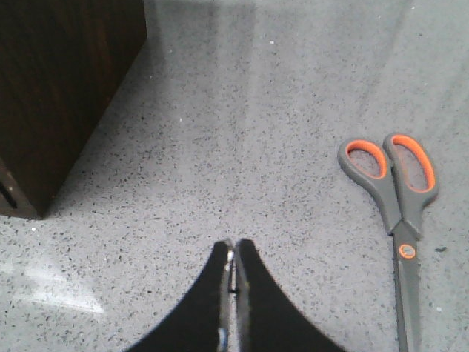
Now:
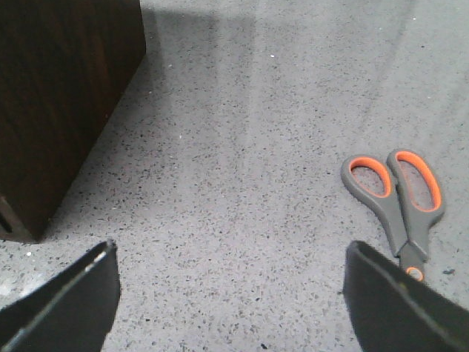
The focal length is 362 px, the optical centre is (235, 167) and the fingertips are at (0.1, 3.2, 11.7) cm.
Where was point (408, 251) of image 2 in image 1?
[402, 230]
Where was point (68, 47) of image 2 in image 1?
[72, 29]
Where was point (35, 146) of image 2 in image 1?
[40, 124]
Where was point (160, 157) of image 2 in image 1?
[161, 139]
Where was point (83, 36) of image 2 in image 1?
[86, 19]
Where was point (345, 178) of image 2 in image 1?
[342, 160]
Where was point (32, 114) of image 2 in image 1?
[38, 93]
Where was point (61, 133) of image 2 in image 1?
[64, 112]
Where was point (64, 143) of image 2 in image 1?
[67, 123]
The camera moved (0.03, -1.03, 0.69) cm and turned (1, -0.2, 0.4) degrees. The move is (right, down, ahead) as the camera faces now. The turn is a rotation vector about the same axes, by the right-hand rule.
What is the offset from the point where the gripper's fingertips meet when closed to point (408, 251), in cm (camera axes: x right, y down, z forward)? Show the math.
Same point in image 1: (402, 230)
Lens distortion: small
With the camera's turn undone = (402, 230) rotated by (-1, 0.2, -0.4) degrees = (405, 235)
Shift in y = 235 - 251 = -16 px
Pixels from centre = 235 - 167 = 68 px
Depth = (focal length · move down - pixels from centre · move ahead) / shift = (362 · (-1.03) - 68 · 0.69) / (-16) = (-372.86 - 46.92) / (-16) = -419.78 / (-16) = 26.2 cm
Right of the camera = (x - centre x) · depth / focal length = (408 - 235) · 26.2 / 362 = 12.5 cm
Down from the camera = (y - centre y) · depth / focal length = (251 - 167) · 26.2 / 362 = 6.1 cm
From the fingertips = (right, down, depth) - fingertips = (12.5, 6.1, 26.2) - (0.1, 3.2, 11.7) = (12.4, 2.9, 14.5) cm
Between the fingers? no
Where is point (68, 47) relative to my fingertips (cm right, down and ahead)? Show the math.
Same point in image 1: (72, 29)
Lens distortion: small, but the point shifts too little to triangulate reliably
Depth ≈ 25.8 cm
Right of the camera ≈ -11.8 cm
Down from the camera ≈ -8.4 cm
From the fingertips = (right, down, depth) - fingertips = (-11.8, -8.4, 25.8) - (0.1, 3.2, 11.7) = (-11.9, -11.6, 14.1) cm
Between the fingers? no
